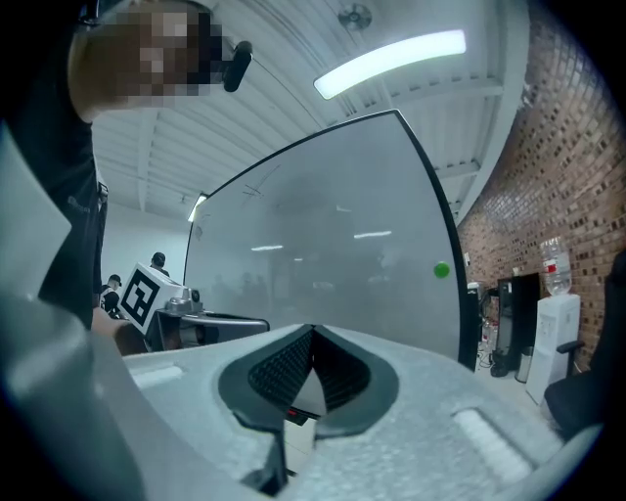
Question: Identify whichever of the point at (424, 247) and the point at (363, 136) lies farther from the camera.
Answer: My answer is the point at (363, 136).

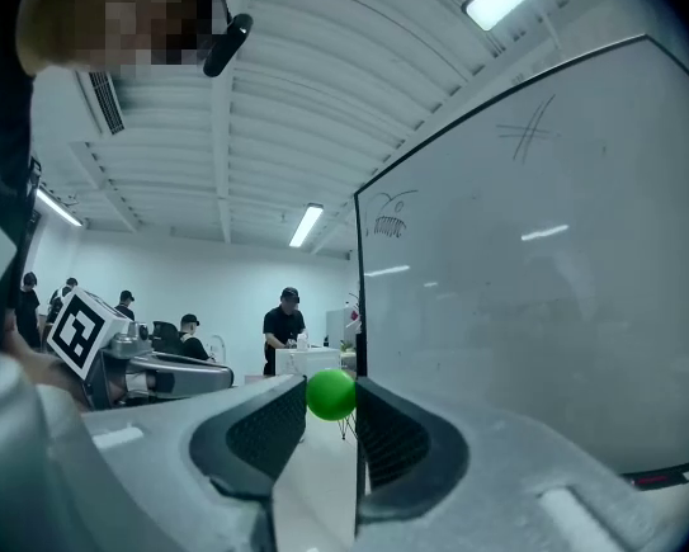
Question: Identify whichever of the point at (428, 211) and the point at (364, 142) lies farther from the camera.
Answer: My answer is the point at (364, 142).

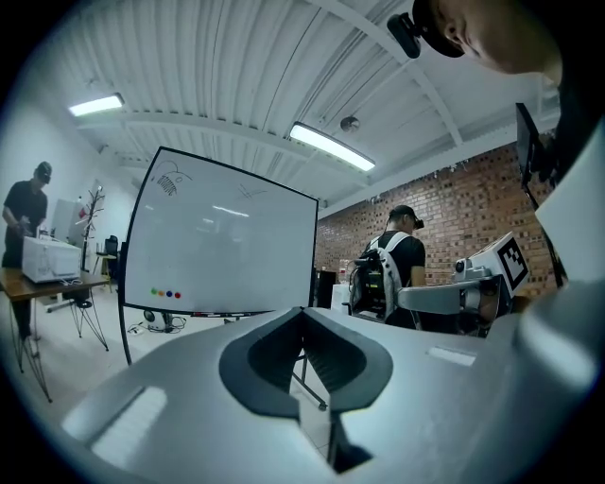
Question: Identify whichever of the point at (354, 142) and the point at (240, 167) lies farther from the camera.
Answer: My answer is the point at (240, 167).

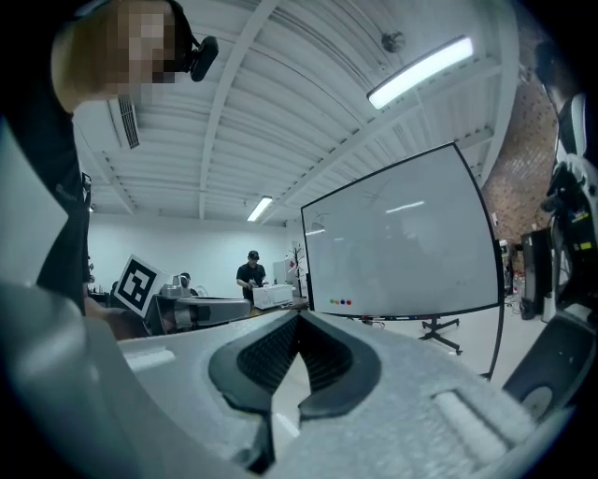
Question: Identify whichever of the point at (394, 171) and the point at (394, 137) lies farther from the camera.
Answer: My answer is the point at (394, 137).

